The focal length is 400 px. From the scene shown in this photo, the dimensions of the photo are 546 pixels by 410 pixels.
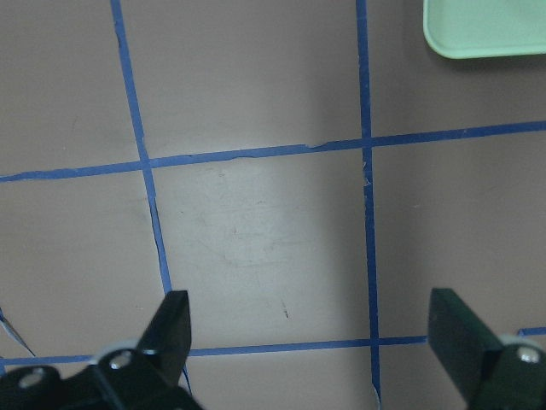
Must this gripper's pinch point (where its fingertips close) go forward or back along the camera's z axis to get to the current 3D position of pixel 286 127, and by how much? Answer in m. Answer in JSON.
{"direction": "forward", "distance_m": 0.259}

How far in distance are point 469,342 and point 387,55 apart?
1.126ft

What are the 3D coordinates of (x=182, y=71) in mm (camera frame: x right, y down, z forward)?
(-100, -136, 410)

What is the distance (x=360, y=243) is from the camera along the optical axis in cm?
44.6

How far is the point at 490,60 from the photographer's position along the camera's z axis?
39.3cm

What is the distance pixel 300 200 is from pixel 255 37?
17.3cm

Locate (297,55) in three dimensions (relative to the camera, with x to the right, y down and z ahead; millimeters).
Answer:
(17, -148, 400)

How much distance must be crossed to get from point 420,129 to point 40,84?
40.1 centimetres

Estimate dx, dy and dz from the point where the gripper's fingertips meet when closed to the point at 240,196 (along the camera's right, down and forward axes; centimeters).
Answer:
(-5.5, -4.6, 28.0)

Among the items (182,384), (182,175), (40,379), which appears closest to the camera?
(40,379)

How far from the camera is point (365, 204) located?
1.426 ft

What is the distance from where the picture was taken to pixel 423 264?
17.69 inches

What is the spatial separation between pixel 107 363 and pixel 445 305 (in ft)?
0.33

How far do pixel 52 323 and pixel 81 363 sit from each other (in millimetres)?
64

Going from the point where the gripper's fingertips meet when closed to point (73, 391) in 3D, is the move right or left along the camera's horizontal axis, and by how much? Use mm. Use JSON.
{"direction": "left", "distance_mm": 61}

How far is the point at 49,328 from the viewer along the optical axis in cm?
49.4

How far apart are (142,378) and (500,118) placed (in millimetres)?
425

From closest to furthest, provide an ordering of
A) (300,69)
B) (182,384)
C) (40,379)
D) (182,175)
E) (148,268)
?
(40,379)
(300,69)
(182,175)
(148,268)
(182,384)

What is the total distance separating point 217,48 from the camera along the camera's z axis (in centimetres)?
40.2

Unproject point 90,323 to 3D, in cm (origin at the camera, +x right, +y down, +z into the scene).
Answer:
(-23.3, 14.7, 49.0)

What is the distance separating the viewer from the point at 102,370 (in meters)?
0.10

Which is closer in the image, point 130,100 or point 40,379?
point 40,379

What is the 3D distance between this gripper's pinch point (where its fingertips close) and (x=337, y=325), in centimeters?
33.6

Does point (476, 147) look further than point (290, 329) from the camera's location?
No

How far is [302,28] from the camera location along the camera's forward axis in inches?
15.50

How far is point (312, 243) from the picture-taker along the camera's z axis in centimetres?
44.8

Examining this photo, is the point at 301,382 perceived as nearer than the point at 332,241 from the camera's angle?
No
